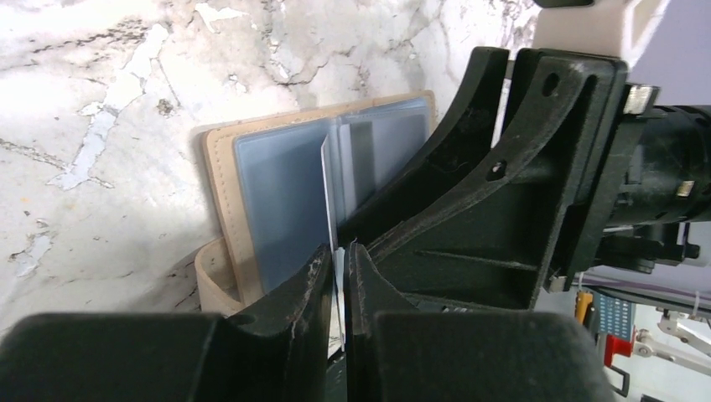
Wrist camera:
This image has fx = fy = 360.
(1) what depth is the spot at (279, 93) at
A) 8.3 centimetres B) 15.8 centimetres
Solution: B
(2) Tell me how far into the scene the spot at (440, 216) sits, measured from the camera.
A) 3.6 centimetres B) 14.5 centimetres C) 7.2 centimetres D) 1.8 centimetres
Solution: B
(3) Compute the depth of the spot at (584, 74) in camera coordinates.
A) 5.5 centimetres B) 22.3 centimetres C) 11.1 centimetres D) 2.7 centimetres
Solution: C
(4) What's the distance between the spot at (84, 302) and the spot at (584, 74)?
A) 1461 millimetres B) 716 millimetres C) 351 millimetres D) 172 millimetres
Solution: D
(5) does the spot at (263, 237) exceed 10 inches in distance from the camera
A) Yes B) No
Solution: B
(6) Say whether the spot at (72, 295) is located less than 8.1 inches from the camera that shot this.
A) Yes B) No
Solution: A
